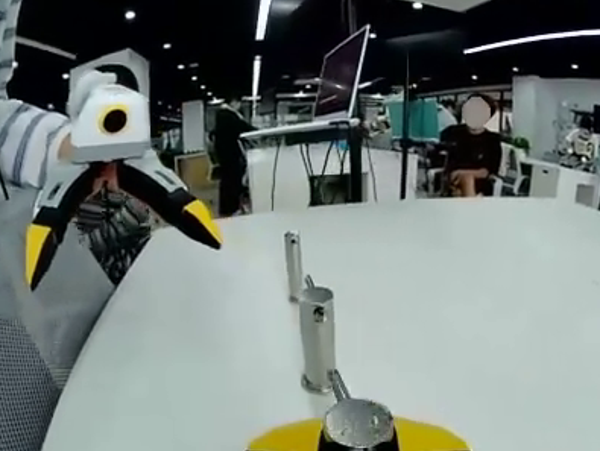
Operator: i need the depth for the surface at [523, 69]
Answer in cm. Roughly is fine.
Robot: 442
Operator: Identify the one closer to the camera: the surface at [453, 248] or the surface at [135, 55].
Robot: surface at [453, 248]
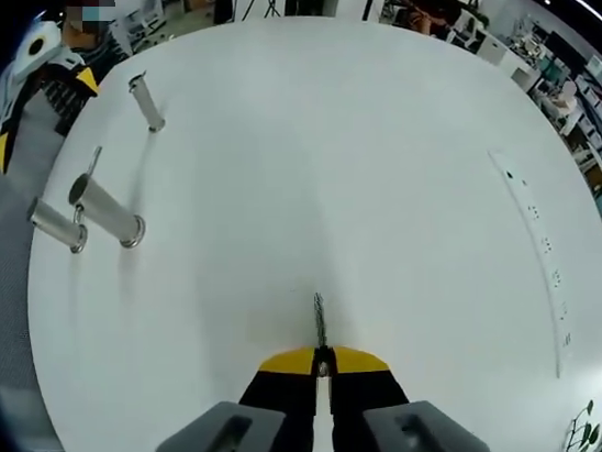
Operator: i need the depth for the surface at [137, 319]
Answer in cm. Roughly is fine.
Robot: 12
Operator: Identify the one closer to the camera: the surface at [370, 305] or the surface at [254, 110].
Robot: surface at [370, 305]
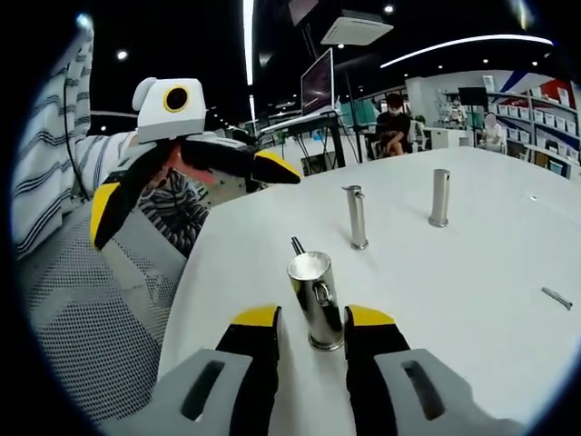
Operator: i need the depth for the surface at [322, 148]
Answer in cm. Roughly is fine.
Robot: 194
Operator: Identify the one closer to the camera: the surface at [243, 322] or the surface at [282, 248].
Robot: surface at [243, 322]
